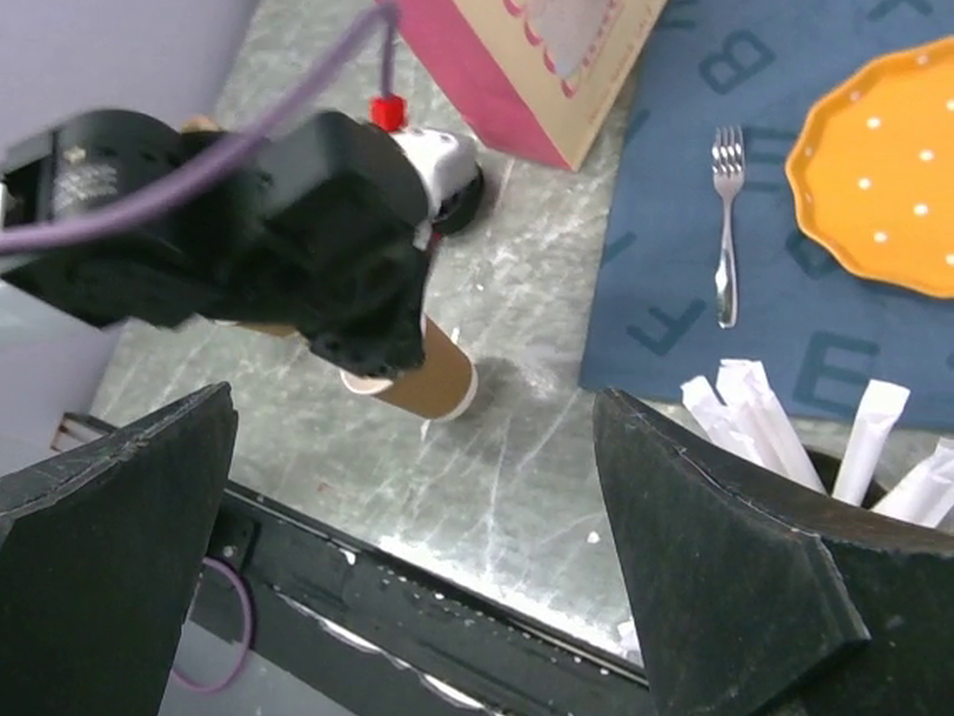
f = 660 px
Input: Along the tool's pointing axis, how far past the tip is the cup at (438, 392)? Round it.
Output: 21 centimetres.
